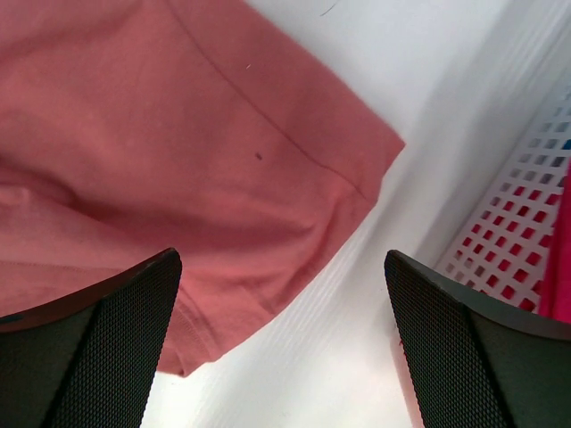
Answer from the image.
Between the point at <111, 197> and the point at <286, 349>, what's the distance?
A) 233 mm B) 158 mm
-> B
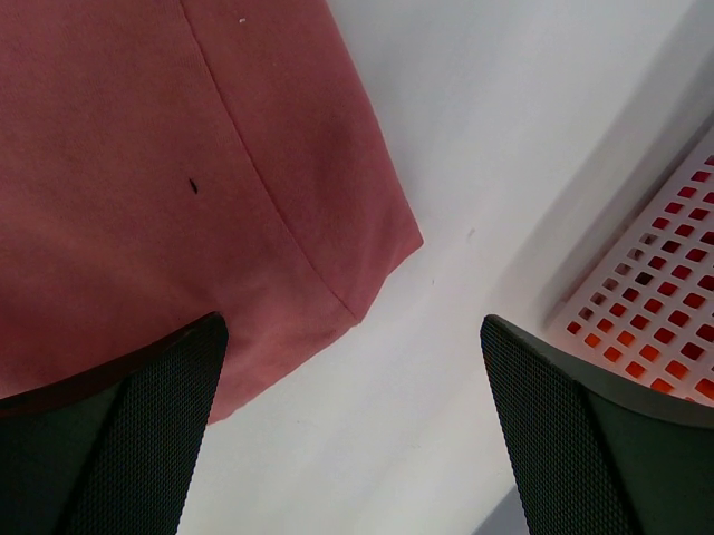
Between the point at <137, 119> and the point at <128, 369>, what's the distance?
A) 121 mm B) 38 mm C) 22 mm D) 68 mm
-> D
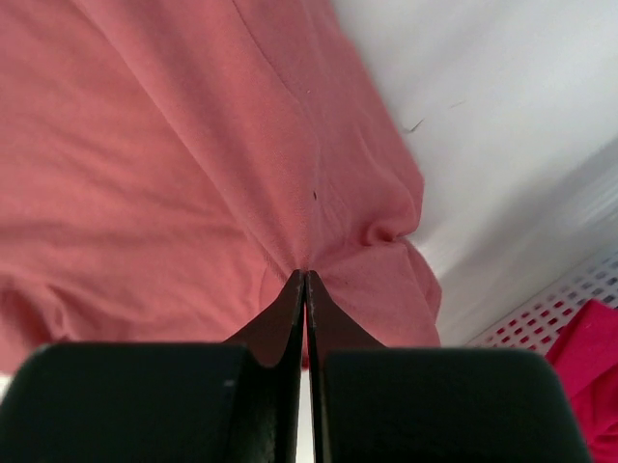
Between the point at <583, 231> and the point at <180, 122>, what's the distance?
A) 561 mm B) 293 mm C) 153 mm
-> B
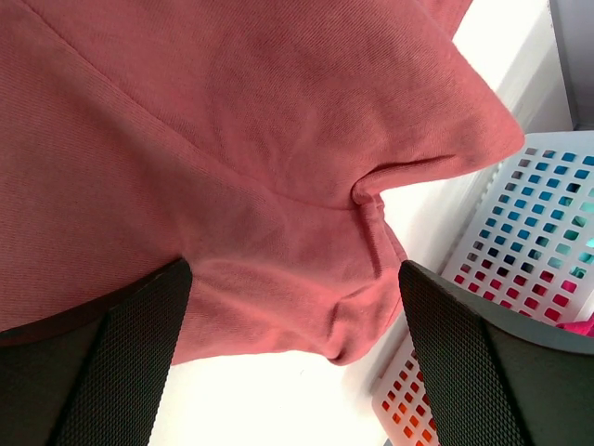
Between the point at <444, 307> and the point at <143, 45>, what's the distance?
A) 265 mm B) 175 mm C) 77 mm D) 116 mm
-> D
